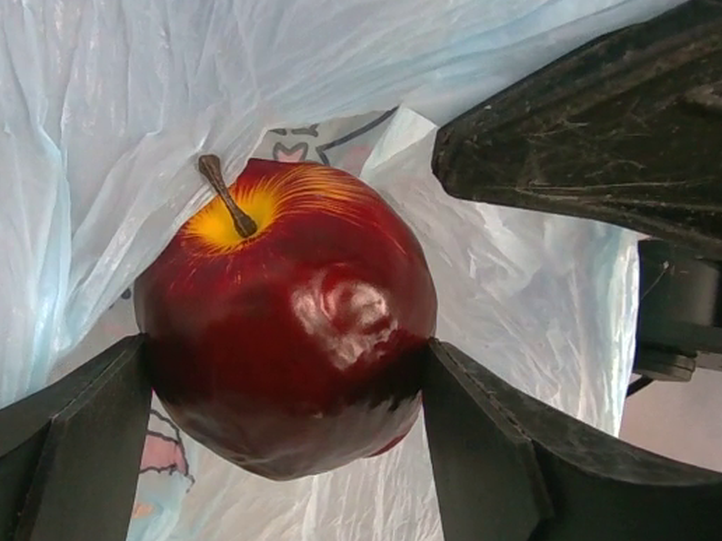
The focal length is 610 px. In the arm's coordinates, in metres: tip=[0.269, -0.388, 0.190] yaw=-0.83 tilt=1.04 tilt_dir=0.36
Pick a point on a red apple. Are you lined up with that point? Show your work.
Red apple: at (287, 301)
Going straight down, the gripper lands at: (280, 348)
Offset right in the picture ≈ -0.015 m
Offset up in the picture ≈ 0.011 m
Picture right, in the arm's axes = (cos(yaw), sin(yaw)) = (cos(-0.83), sin(-0.83)) = (0.675, -0.738)
Picture up, in the arm's axes = (-sin(yaw), cos(yaw)) = (0.738, 0.675)
Move = offset right × picture right + offset up × picture up = -0.015 × (0.675, -0.738) + 0.011 × (0.738, 0.675) = (-0.002, 0.018) m
Target = tip + move = (0.269, -0.388) + (-0.002, 0.018) = (0.267, -0.370) m
Length of the move = √((-0.002)² + 0.018²) = 0.018 m
Lined up (within 0.02 m)? 0.018 < 0.02, so yes
